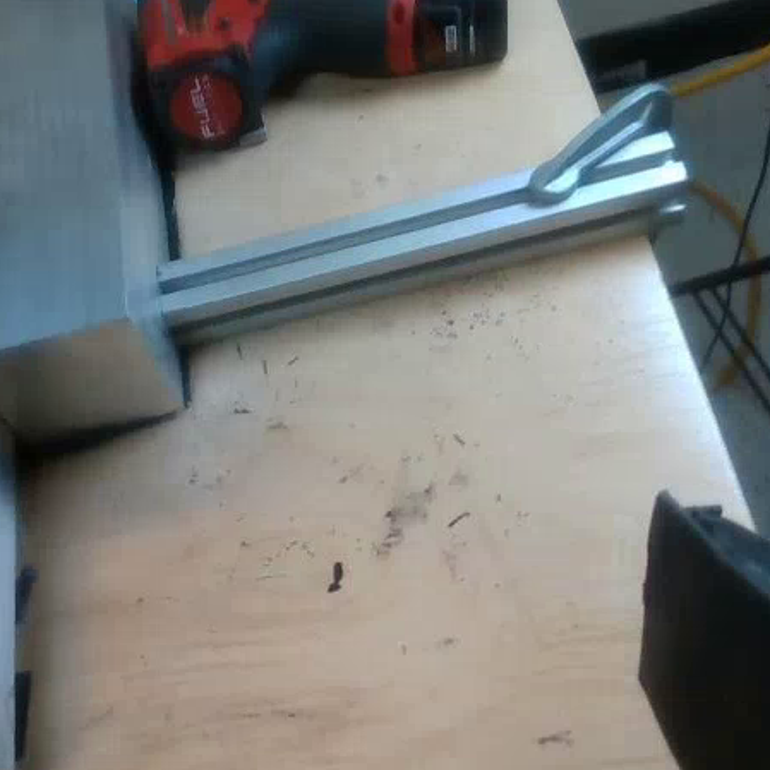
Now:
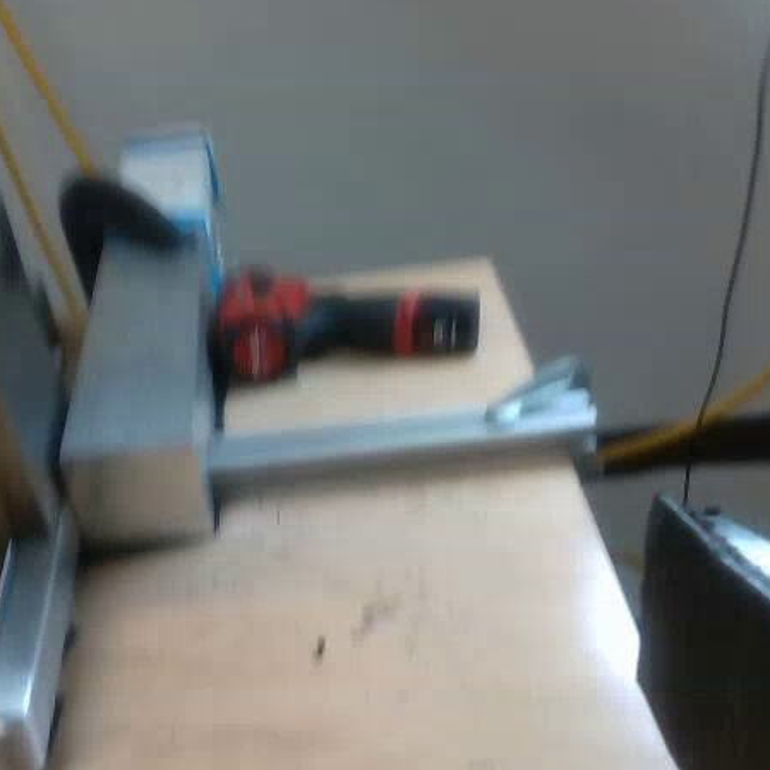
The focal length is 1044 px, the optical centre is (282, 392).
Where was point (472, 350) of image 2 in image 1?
[500, 58]
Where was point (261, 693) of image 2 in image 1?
[270, 649]
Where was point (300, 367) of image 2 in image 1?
[266, 116]
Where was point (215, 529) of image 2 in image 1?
[186, 399]
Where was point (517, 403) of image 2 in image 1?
[573, 168]
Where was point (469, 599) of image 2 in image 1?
[524, 482]
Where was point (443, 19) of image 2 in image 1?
out of view
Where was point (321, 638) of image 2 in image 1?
[337, 562]
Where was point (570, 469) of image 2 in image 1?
[647, 251]
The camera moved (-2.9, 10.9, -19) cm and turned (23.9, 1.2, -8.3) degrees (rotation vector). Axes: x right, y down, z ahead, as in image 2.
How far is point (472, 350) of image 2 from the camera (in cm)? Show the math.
Match in image 1: (500, 58)
Lens distortion: small
Corrected for the turn = (500, 58) rotated by (-23.9, -1.2, 8.3) degrees = (483, 535)
Shift in y = 535 − 350 = 185 px
Pixels from centre = 535 − 392 = 143 px
Depth = (focal length × move down − pixels from centre × move ahead) ÷ shift = (1044 × 10.9 − 143 × (-19)) ÷ 185 = (11379.6 − (-2717)) ÷ 185 = 14096.6 ÷ 185 = 76.2 cm
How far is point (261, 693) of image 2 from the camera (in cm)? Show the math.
Match in image 1: (270, 649)
Lens distortion: small
Corrected for the turn = (270, 649) rotated by (-23.9, -1.2, 8.3) degrees = (160, 1191)
Shift in y = 1191 − 693 = 498 px
Pixels from centre = 1191 − 392 = 799 px
Depth = (focal length × move down − pixels from centre × move ahead) ÷ shift = (1044 × 10.9 − 799 × (-19)) ÷ 498 = (11379.6 − (-15181)) ÷ 498 = 26560.6 ÷ 498 = 53.3 cm
